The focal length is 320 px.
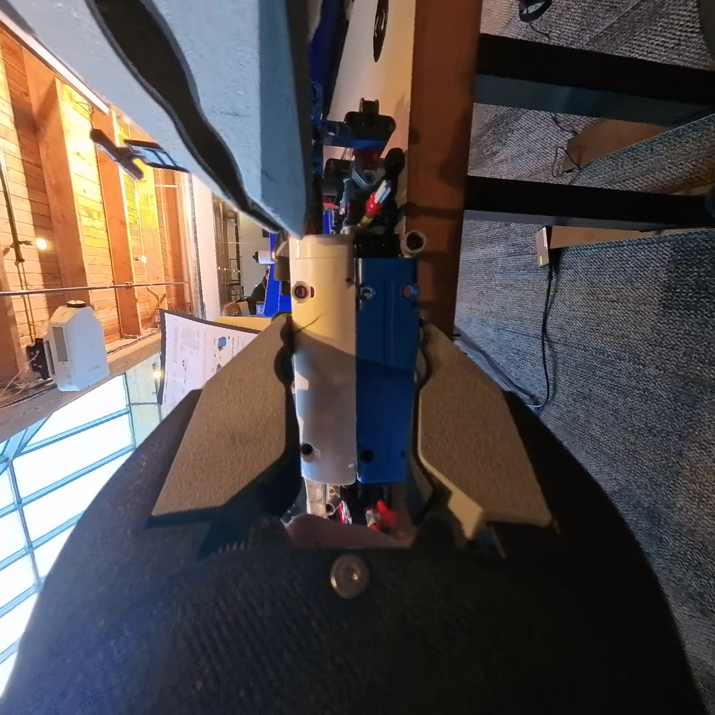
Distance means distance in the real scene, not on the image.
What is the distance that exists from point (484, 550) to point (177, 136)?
4.59 inches

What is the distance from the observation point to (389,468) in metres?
0.135

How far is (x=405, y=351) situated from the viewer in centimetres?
12.4

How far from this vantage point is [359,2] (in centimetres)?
24.3

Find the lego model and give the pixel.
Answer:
[357, 365]

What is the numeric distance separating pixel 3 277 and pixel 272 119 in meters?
4.176

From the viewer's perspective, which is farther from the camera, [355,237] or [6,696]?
[355,237]

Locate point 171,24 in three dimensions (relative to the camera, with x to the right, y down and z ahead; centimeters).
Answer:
(-3.4, -6.1, 5.8)

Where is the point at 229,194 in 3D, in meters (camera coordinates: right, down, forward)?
(-0.037, -0.048, 0.093)

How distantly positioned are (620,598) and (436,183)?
6.45 inches

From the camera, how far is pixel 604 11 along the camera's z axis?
745mm

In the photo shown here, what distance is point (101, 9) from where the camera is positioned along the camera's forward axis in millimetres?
61

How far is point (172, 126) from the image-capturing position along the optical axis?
0.255 ft

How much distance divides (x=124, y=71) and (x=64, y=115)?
5515 millimetres

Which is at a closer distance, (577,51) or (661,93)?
(577,51)

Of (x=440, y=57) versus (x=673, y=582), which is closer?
(x=440, y=57)

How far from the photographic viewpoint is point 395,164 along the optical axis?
0.156 metres

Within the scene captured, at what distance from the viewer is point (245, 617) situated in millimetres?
46
